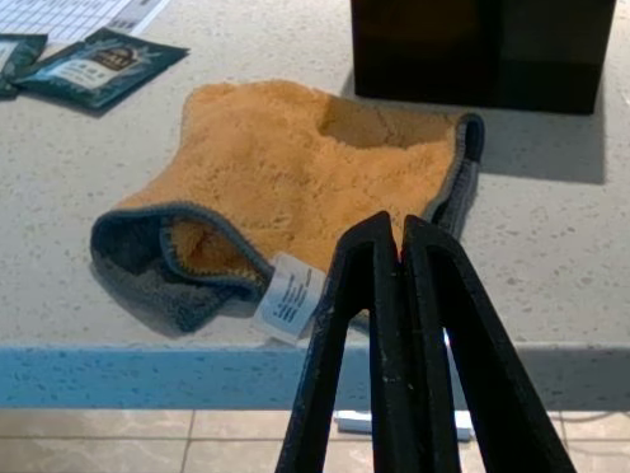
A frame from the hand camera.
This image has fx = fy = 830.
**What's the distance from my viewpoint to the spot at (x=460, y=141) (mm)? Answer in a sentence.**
The depth is 409 millimeters.

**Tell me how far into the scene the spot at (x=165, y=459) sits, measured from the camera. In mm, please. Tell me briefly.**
Approximately 1402 millimeters.

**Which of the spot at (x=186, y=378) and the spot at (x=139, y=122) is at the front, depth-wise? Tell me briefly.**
Going with the spot at (x=186, y=378).

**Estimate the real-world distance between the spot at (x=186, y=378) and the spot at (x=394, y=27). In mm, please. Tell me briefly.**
Close to 228 millimeters.

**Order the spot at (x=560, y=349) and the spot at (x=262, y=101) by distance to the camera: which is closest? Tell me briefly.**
Going with the spot at (x=560, y=349).

